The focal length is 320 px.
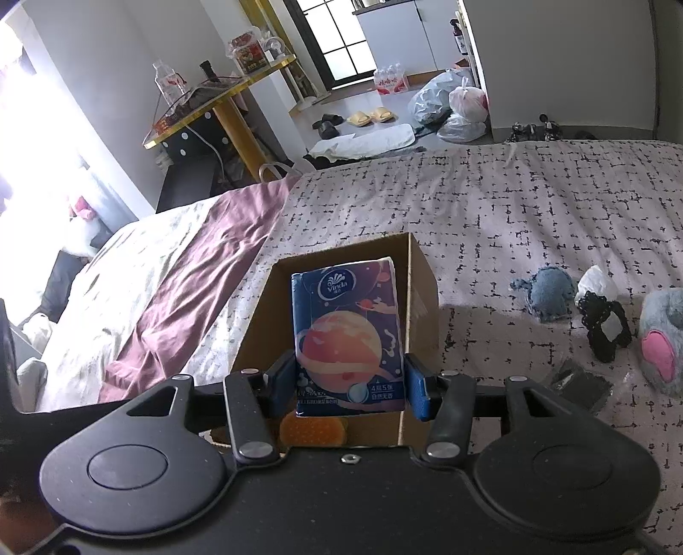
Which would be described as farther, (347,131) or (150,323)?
(347,131)

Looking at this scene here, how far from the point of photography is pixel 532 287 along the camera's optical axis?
284 millimetres

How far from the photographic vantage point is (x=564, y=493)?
0.037 m

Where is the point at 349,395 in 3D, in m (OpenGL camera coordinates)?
(-0.001, -0.044, -0.120)

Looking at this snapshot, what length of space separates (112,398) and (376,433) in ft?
1.612

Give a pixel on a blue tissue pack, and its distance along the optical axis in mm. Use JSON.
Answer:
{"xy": [348, 337], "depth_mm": 126}

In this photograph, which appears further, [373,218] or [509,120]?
[509,120]

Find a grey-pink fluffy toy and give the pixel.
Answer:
(661, 346)

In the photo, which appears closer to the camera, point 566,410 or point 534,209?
point 566,410

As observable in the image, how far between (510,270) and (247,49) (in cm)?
102.2

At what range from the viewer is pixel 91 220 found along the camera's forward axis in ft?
5.732

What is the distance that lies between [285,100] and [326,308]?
296.2 centimetres

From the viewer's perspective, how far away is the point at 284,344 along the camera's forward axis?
0.316m

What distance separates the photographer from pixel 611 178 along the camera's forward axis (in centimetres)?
34.0

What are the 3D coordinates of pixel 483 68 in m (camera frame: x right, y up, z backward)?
(0.565, 0.909, -1.051)

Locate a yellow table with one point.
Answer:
(221, 107)

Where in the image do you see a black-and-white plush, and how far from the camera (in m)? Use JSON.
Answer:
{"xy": [604, 325], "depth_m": 0.211}

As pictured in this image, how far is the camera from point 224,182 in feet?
4.142

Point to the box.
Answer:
(422, 290)

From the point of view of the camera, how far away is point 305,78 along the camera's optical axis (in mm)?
2677

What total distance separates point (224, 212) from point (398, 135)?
1226mm

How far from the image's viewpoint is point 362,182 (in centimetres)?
55.6

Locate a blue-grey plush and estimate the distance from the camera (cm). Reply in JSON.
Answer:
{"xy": [548, 293], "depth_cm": 27.1}
